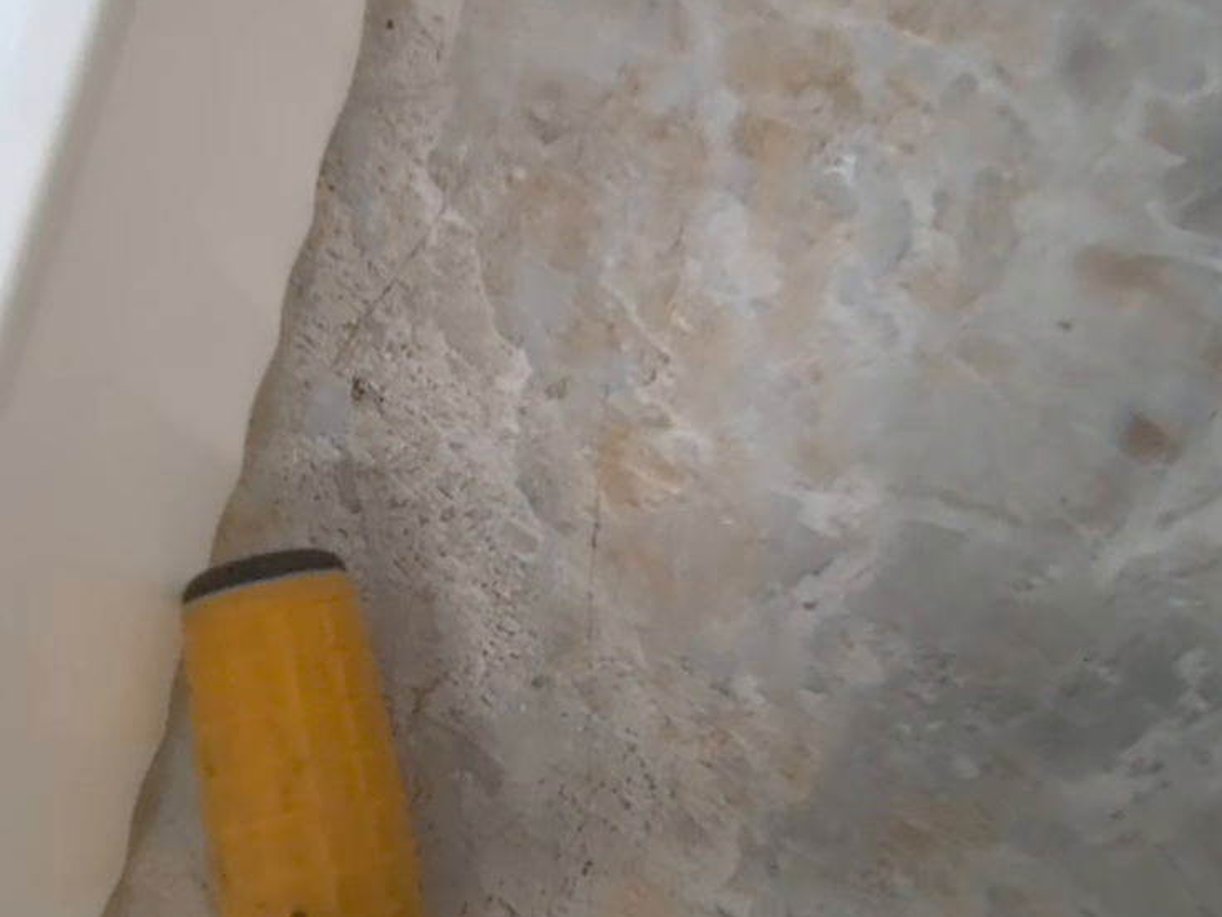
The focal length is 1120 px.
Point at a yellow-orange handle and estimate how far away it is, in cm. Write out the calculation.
Position in the image: (304, 804)
Edge pixels: (212, 858), (406, 826)
Size in the image = √((406 - 212)² + (858 - 826)²) = 197 px
Actual size ≈ 2.1 cm
Depth = focal length × actual size / size in the image = 1120 × 2.1 / 197 = 11.9 cm
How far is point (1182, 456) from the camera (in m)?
0.118
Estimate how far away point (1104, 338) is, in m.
0.122
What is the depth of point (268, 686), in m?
0.119
